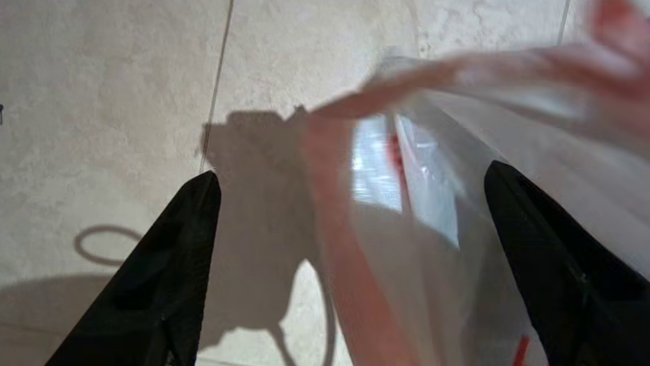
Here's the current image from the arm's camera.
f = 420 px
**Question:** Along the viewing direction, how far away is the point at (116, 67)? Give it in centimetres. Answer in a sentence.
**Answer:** The depth is 38.1 cm.

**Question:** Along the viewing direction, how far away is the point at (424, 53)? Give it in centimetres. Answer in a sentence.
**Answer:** The depth is 39.6 cm.

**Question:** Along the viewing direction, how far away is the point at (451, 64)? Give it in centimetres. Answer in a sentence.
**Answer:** The depth is 39.7 cm.

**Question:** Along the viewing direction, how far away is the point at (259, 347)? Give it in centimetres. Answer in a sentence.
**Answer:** The depth is 39.4 cm.

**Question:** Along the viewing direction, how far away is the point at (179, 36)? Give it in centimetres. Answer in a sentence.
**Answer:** The depth is 38.4 cm.

